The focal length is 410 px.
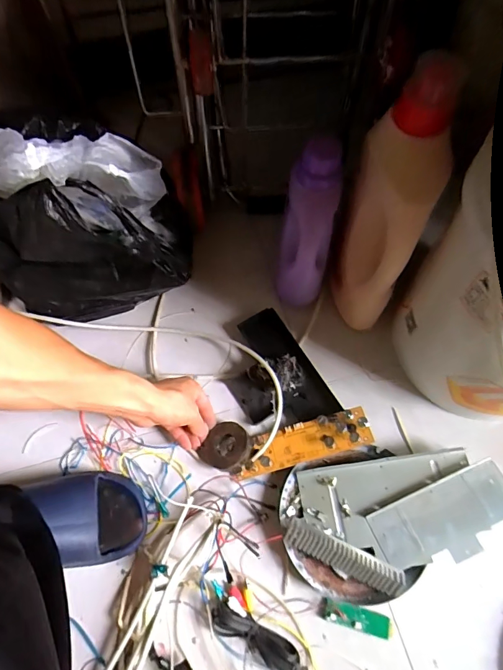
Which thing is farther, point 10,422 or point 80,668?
point 10,422

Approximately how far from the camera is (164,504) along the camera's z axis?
1.876 ft

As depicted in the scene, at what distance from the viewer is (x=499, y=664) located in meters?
0.502

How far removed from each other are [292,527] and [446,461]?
22.9 cm

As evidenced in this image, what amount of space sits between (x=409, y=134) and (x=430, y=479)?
43.8cm

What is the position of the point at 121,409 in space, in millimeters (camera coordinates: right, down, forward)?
(-151, 87, 481)

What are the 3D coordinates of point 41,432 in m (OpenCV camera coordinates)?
(-0.312, 0.145, 0.614)

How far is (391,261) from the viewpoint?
1.756 ft

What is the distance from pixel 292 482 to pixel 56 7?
0.772 meters

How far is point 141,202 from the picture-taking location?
24.86 inches

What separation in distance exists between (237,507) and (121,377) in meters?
0.254

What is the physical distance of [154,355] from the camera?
2.169ft

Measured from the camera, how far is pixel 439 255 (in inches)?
21.17

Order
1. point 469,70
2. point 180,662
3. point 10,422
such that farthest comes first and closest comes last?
point 10,422, point 180,662, point 469,70

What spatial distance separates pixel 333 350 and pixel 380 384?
0.323ft

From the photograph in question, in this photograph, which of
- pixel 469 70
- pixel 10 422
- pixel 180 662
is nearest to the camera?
pixel 469 70

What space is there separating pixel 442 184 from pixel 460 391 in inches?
10.64

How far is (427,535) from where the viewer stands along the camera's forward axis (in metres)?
0.534

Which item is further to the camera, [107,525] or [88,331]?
[88,331]

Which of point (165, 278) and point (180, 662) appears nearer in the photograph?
point (180, 662)

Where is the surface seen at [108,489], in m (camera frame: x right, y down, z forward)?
(-0.191, 0.206, 0.552)

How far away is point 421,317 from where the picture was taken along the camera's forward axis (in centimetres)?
58.5

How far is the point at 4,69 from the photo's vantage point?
2.259ft
